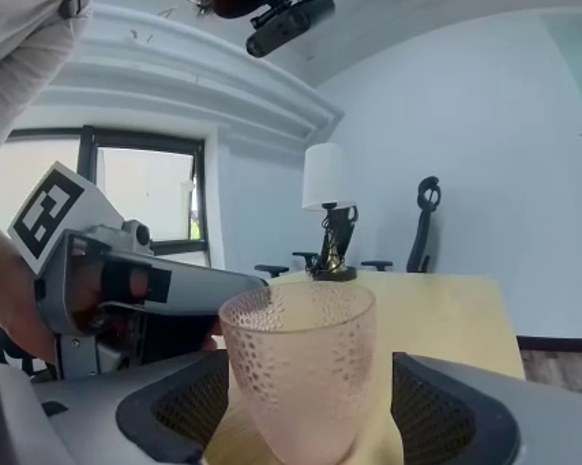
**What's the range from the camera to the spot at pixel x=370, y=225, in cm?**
That's 164.6 cm.

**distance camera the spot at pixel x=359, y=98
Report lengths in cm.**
Somewhere near 167.6 cm.

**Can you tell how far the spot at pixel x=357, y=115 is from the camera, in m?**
It's roughly 1.695 m from the lens.

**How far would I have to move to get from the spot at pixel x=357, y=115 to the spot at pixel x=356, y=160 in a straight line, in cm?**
Estimated: 43.0 cm.

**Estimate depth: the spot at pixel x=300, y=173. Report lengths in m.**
2.073 m or so.

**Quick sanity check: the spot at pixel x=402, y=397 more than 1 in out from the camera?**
Yep.

